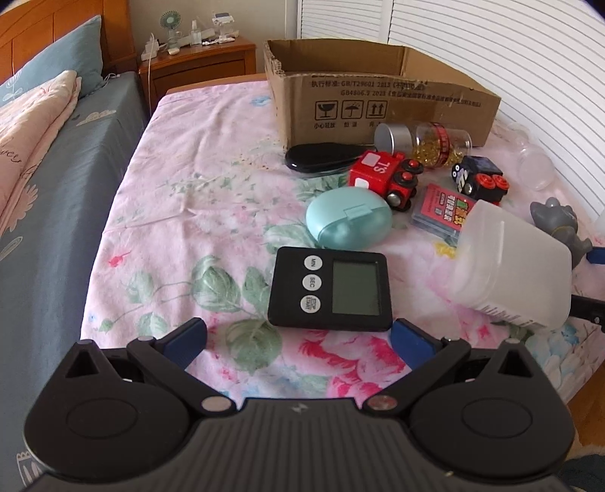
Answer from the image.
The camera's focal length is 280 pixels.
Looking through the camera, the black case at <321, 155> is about 232 millimeters away.
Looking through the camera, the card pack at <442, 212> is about 195 millimeters away.
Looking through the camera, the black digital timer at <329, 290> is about 156 millimeters away.
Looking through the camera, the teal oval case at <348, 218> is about 174 millimeters away.
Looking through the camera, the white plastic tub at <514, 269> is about 124 millimeters away.
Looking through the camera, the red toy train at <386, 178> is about 190 millimeters away.
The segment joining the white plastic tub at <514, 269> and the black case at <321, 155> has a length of 175 millimeters.
